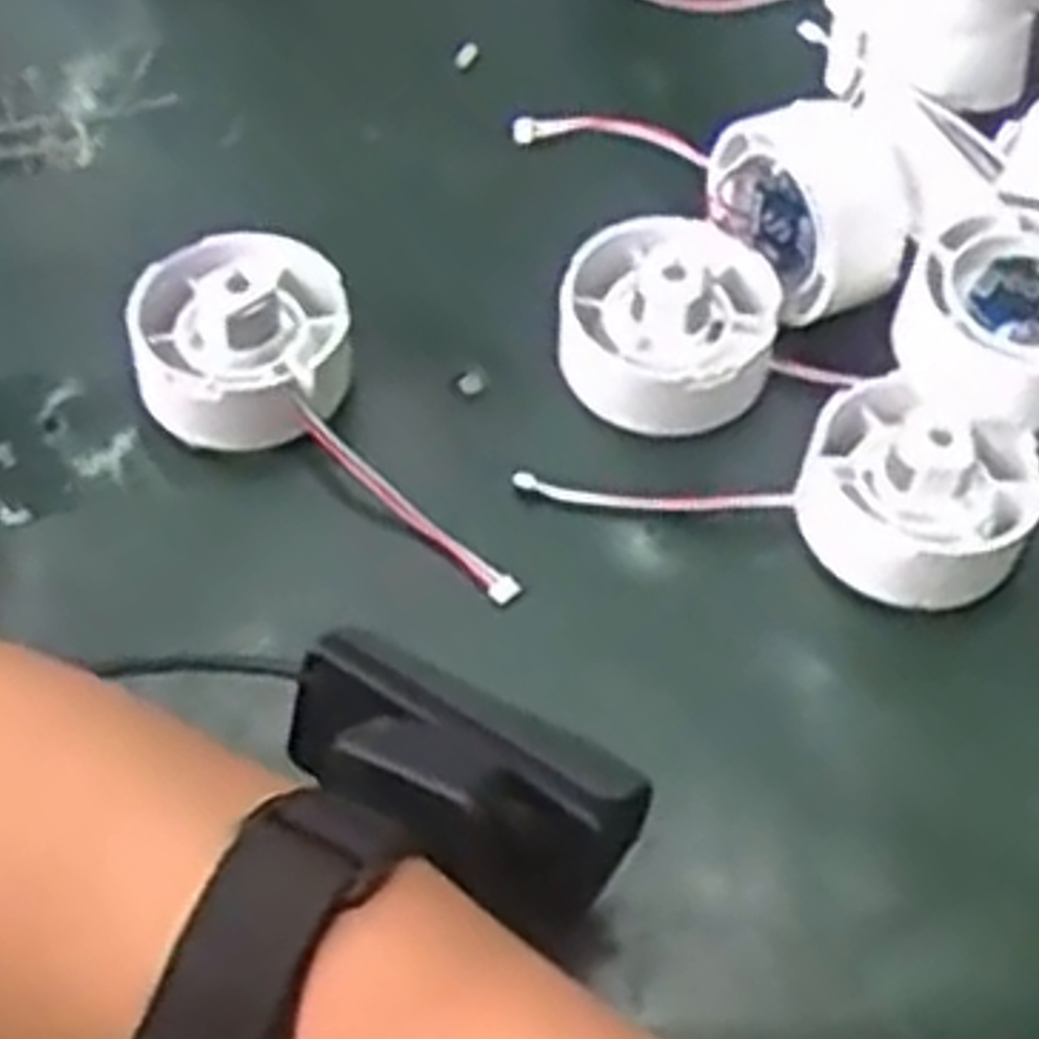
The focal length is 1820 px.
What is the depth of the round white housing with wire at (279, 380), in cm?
44.9
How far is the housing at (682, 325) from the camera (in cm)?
46.7
